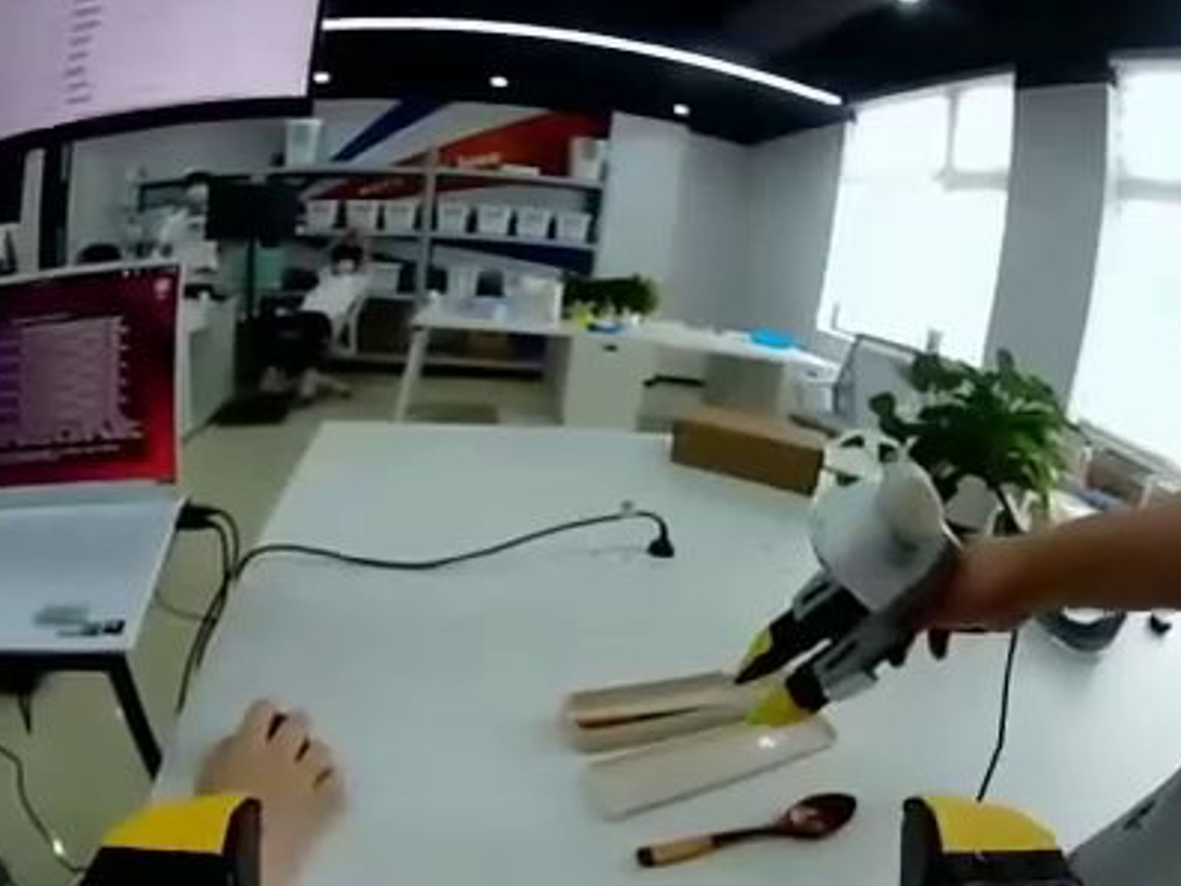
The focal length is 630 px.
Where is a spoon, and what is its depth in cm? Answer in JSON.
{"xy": [815, 815], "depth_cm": 43.3}
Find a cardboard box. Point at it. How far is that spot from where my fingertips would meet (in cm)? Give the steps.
Where the fingertips would meet: pixel (594, 761), depth ≈ 12.4 cm
Cardboard box: pixel (776, 451), depth ≈ 118.0 cm
Ahead = object depth - fingertip depth = 118.0 - 12.4 = 105.6 cm
Right of the fingertips ≈ 32.9 cm
Down from the fingertips ≈ -17.7 cm
Total distance = sqrt(ahead^2 + right^2 + down^2) = sqrt(105.6^2 + 32.9^2 + (-17.7)^2) = 112.0 cm
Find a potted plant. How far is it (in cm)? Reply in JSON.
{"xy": [988, 434], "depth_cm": 99.2}
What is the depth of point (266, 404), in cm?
404.1
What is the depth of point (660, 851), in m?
0.398
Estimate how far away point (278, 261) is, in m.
3.617
